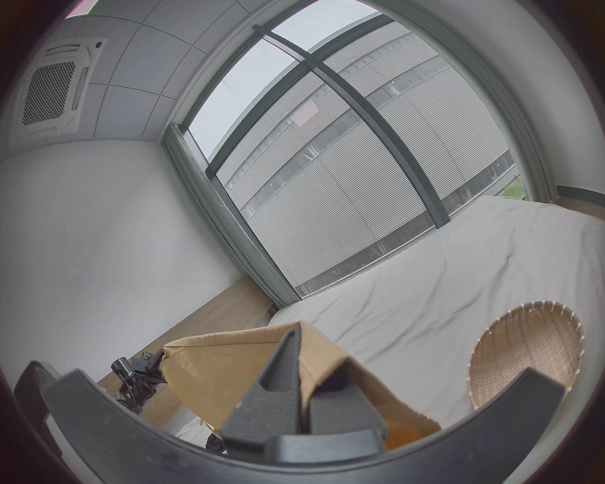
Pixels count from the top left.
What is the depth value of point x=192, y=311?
roughly 101.2 centimetres
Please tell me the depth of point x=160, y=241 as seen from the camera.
roughly 110.4 centimetres
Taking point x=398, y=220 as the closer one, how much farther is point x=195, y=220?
roughly 35.8 centimetres
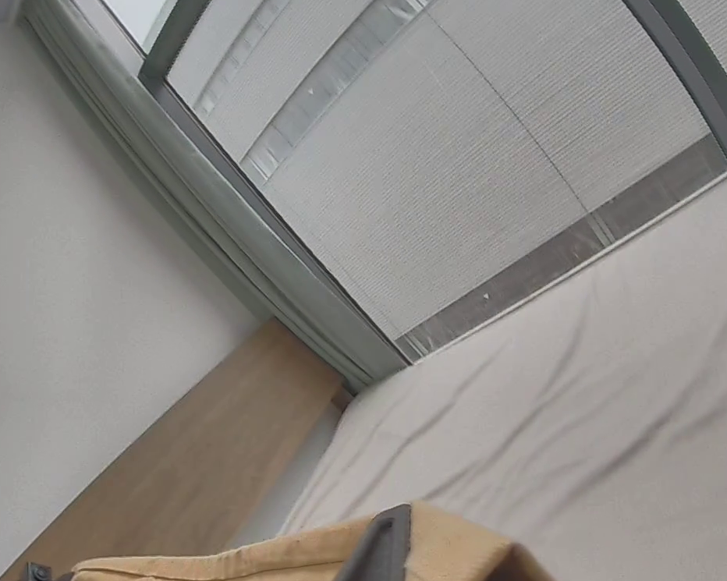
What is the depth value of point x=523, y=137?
roughly 114.3 centimetres
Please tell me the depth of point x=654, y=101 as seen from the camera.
roughly 92.8 centimetres
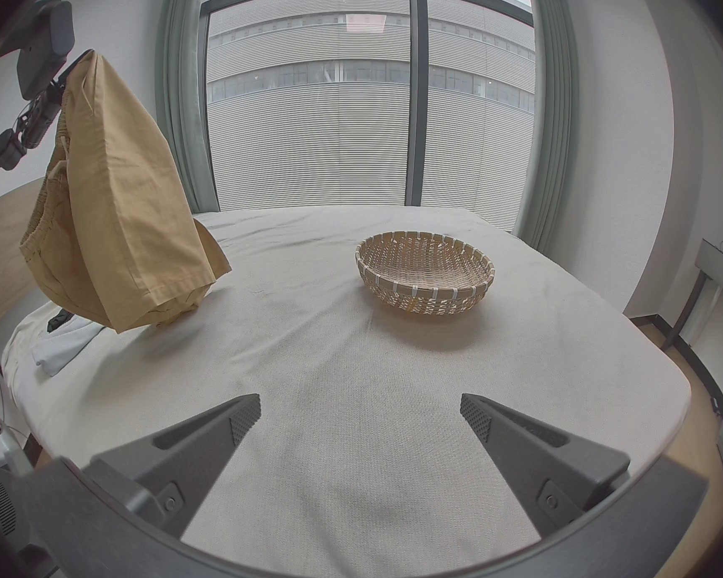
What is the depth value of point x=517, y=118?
roughly 101.9 centimetres
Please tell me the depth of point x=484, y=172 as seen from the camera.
roughly 124.3 centimetres
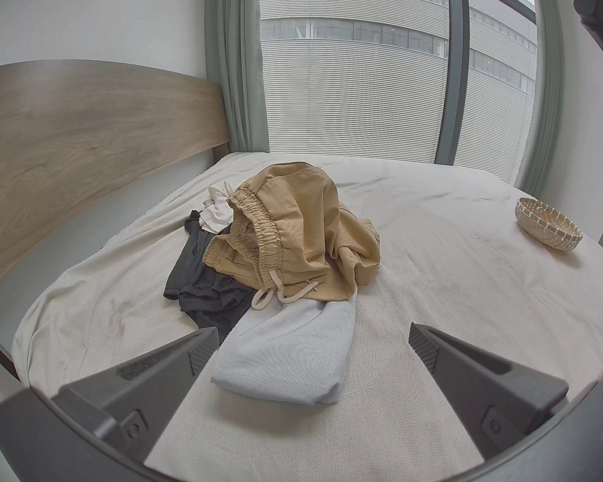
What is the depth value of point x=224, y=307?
roughly 25.5 centimetres
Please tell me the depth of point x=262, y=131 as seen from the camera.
roughly 123.7 centimetres
